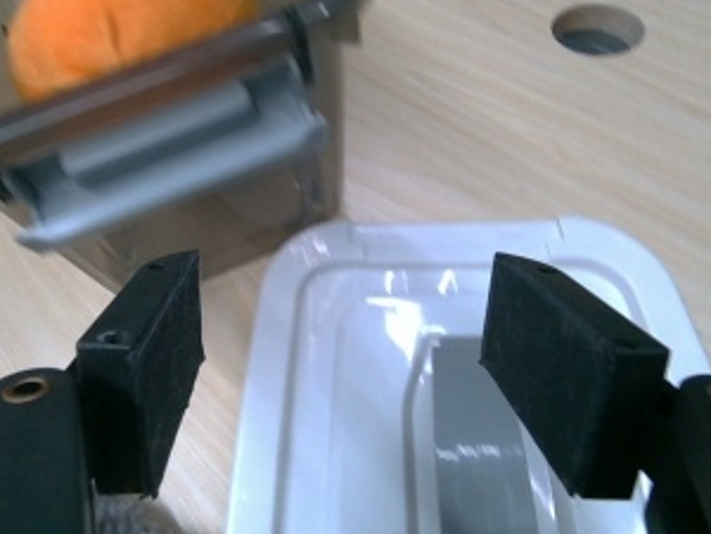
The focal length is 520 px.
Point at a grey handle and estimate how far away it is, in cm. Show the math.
Pixel: (250, 124)
Edge pixels: (31, 212), (307, 103)
Size in the image = √((307 - 31)² + (212 - 103)²) = 297 px
Real size ≈ 8.8 cm
Distance = focal length · real size / size in the image = 520 · 8.8 / 297 = 15.4 cm
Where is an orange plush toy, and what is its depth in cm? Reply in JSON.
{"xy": [103, 15], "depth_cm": 20.1}
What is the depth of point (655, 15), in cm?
30.0
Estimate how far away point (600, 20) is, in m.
0.316
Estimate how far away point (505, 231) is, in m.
0.230
